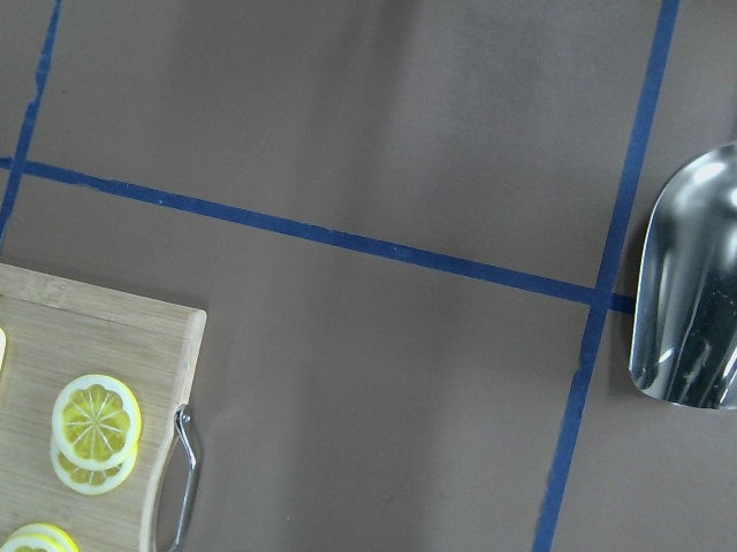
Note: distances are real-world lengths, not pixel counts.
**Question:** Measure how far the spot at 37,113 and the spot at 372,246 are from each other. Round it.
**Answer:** 0.26 m

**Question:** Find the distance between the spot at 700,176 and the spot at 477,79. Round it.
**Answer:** 0.14 m

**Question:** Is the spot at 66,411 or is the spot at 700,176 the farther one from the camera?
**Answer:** The spot at 66,411

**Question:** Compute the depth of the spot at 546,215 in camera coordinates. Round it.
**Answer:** 0.32 m

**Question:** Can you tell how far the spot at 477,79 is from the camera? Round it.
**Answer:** 0.33 m

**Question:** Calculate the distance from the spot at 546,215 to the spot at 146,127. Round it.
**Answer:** 0.27 m

